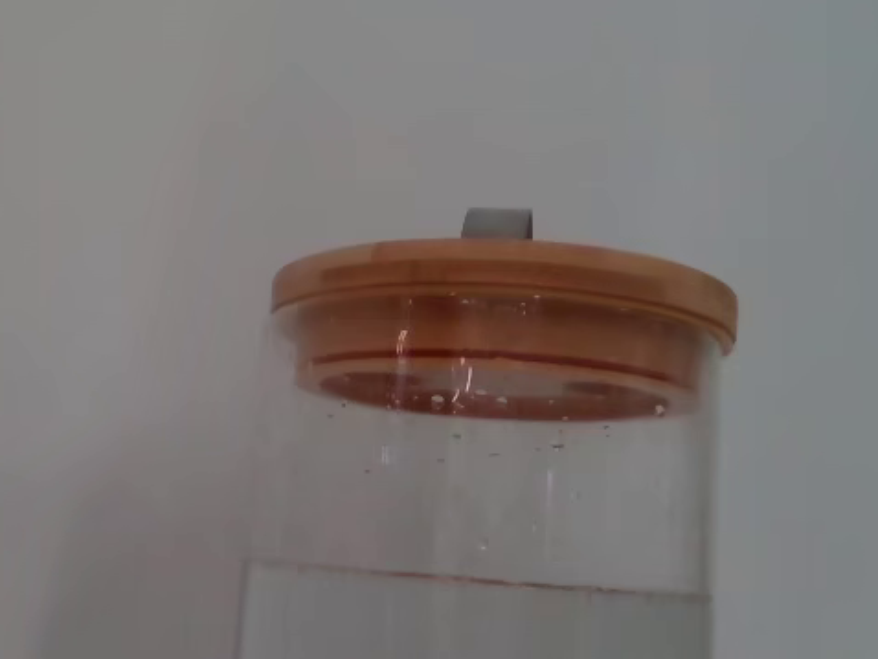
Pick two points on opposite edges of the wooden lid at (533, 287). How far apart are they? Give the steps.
Real size ≈ 12.7 cm
Opposite edges: (293, 264), (735, 307)
Apparent size = sqrt((735 - 293)^2 + (307 - 264)^2) = 444 px
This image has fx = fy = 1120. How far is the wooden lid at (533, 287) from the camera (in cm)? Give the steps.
Depth = focal length * real size / apparent size = 1120 * 12.7 / 444 = 32.0 cm
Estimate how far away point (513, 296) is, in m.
0.296
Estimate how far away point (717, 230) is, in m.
0.496
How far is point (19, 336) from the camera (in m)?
0.427
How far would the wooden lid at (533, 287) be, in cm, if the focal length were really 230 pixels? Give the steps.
Depth = focal length * real size / apparent size = 230 * 12.7 / 444 = 6.6 cm
